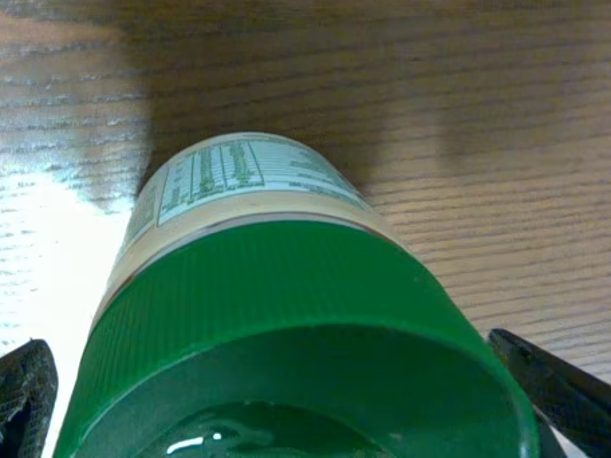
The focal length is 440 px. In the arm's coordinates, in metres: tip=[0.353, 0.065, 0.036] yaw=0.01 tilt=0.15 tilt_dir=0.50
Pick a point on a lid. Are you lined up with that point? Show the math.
Lid: pixel (288, 315)
Where the gripper would land: (240, 273)
Gap right in the image: about -0.001 m
Gap up in the image: about 0.037 m (as if seen from straight overhead; perspective puts the point's pixel below the landing spot)
Image right, in the arm's axes = (cos(yaw), sin(yaw)) = (cos(0.01), sin(0.01)) = (1.000, 0.010)
Image up, in the arm's axes = (-sin(yaw), cos(yaw)) = (-0.010, 1.000)
Move = gap right * image right + gap up * image up = -0.001 * (1.000, 0.010) + 0.037 * (-0.010, 1.000) = (-0.001, 0.037) m
Goal = tip + move = (0.353, 0.065) + (-0.001, 0.037) = (0.352, 0.102) m
Length of the move = sqrt((-0.001)^2 + 0.037^2) = 0.037 m
Lined up (within 0.02 m)? 0.037 >= 0.02, so no
